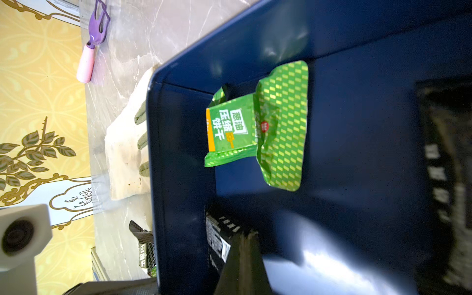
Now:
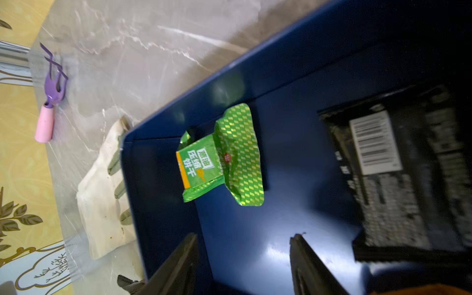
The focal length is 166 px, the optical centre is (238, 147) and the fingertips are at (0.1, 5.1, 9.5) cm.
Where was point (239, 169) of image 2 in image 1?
[276, 144]
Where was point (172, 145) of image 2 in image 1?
[202, 101]
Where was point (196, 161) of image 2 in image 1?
[227, 123]
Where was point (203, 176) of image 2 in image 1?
[233, 142]
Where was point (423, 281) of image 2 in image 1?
out of view
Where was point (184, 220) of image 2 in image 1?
[201, 185]
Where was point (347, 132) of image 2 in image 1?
[465, 118]
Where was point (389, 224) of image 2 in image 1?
out of view
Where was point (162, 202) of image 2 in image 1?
[182, 161]
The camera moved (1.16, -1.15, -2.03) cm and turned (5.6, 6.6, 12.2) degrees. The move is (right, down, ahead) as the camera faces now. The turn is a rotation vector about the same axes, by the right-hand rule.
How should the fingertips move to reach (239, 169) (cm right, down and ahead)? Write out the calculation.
Same point in image 1: (276, 144)
Lens distortion: small
Corrected for the turn = (276, 144) rotated by (-5.6, -6.6, -12.2) degrees = (257, 154)
Parallax in x = 257 − 239 = 18 px
Pixels from centre = 257 − 238 = 19 px
Depth = (focal length × move right − pixels from centre × move ahead) ÷ parallax = (166 × 1.16 − 19 × (-2.03)) ÷ 18 = (192.56 − (-38.57)) ÷ 18 = 231.13 ÷ 18 = 12.8 cm
Right of the camera = (x − centre x) × depth ÷ focal length = (239 − 238) × 12.8 ÷ 166 = 0.1 cm
Down from the camera = (y − centre y) × depth ÷ focal length = (169 − 147) × 12.8 ÷ 166 = 1.7 cm
From the fingertips = (right, down, depth) − fingertips = (0.1, 1.7, 12.8) − (0.1, 5.1, 9.5) = (0.0, -3.4, 3.3) cm
If I closed now, would that point be between the fingertips? no
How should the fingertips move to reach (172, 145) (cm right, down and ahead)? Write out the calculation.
Same point in image 1: (202, 101)
Lens distortion: small, but non-square pixels can throw off triangulation
Depth ≈ 15.2 cm
Right of the camera = (x − centre x) × depth ÷ focal length = (172 − 238) × 15.2 ÷ 166 = -6.0 cm
Down from the camera = (y − centre y) × depth ÷ focal length = (145 − 147) × 15.2 ÷ 166 = -0.2 cm
From the fingertips = (right, down, depth) − fingertips = (-6.0, -0.2, 15.2) − (0.1, 5.1, 9.5) = (-6.1, -5.3, 5.7) cm
If I closed now, would that point be between the fingertips? no
